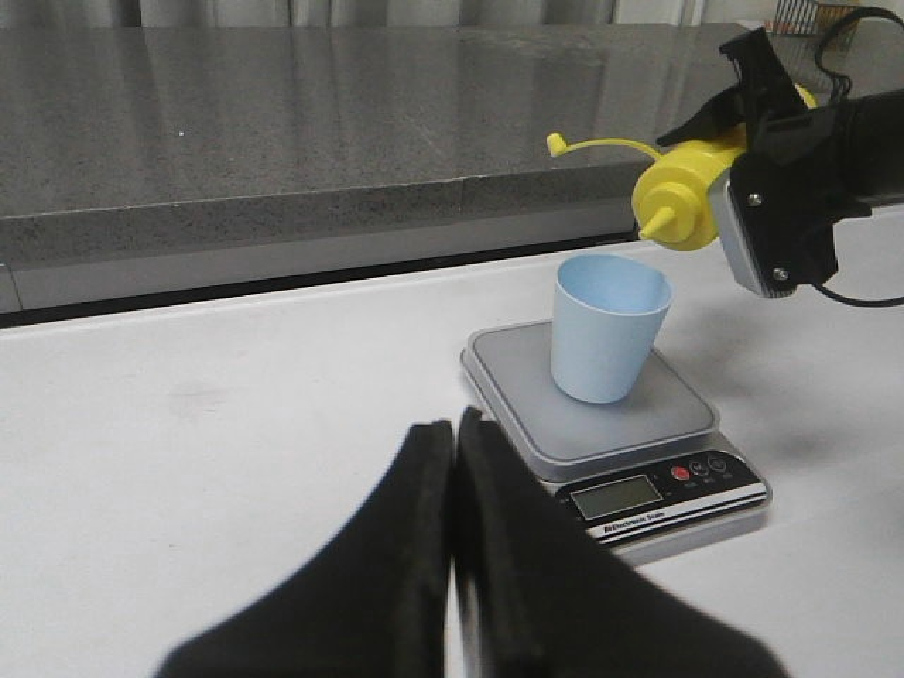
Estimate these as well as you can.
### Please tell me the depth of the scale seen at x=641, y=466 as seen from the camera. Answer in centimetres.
45.0

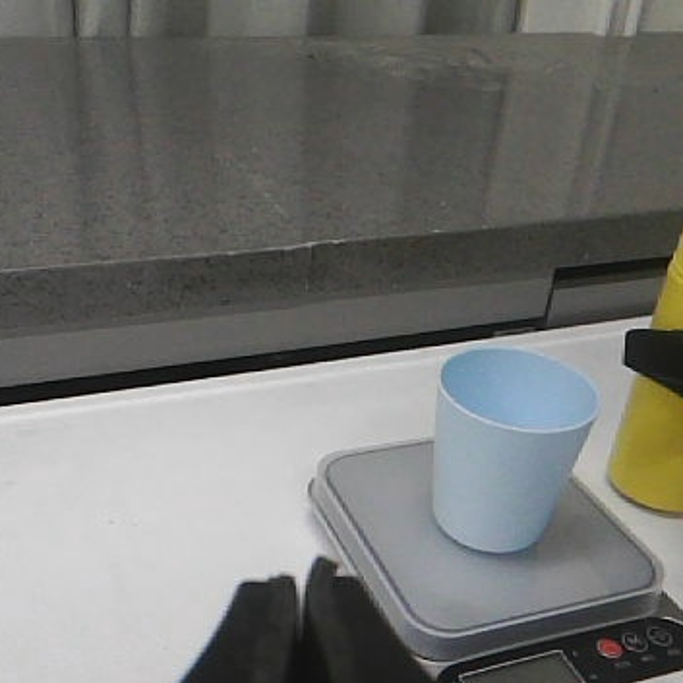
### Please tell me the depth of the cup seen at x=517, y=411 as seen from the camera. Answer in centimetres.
48.1

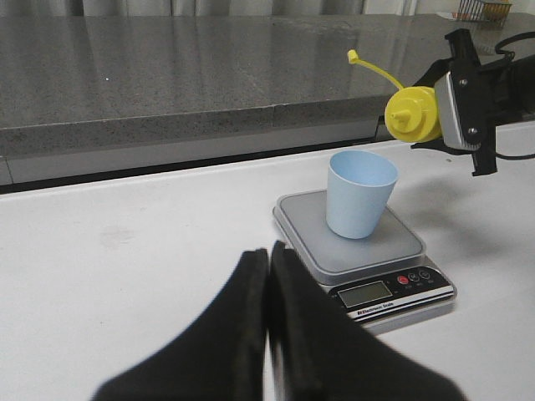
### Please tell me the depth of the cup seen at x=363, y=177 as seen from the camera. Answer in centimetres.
48.1

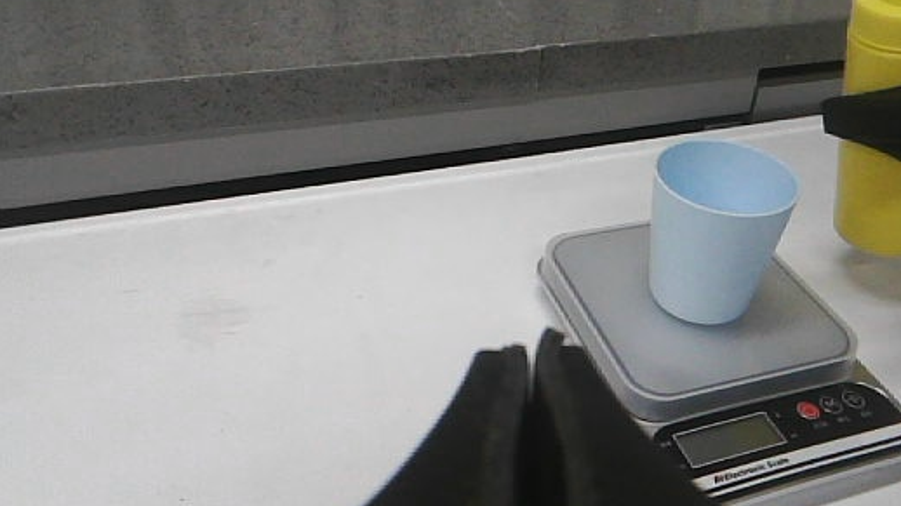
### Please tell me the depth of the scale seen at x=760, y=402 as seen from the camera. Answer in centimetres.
45.0

